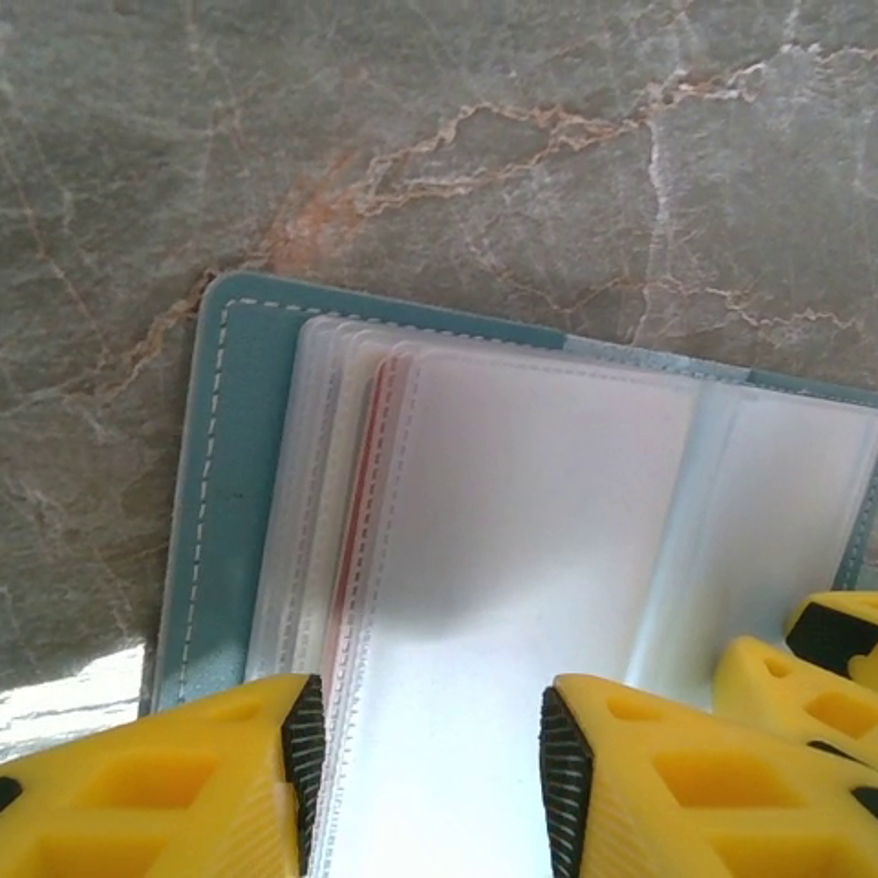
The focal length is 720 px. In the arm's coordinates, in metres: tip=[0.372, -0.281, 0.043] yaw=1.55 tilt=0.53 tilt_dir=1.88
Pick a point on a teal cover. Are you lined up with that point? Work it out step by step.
Teal cover: at (222, 513)
Spot straight below the gripper: (377, 644)
Error right in the image ≈ -0.019 m
Error up in the image ≈ 0.021 m
Image right, in the arm's axes = (cos(yaw), sin(yaw)) = (cos(1.55), sin(1.55)) = (0.021, 1.000)
Image up, in the arm's axes = (-sin(yaw), cos(yaw)) = (-1.000, 0.021)
Move = error right · image right + error up · image up = -0.019 · (0.021, 1.000) + 0.021 · (-1.000, 0.021) = (-0.021, -0.019) m
Goal = tip + move = (0.372, -0.281) + (-0.021, -0.019) = (0.351, -0.300) m
Length of the move = √((-0.021)² + (-0.019)²) = 0.028 m
Lined up (within 0.02 m)? 0.028 ≥ 0.02, so no
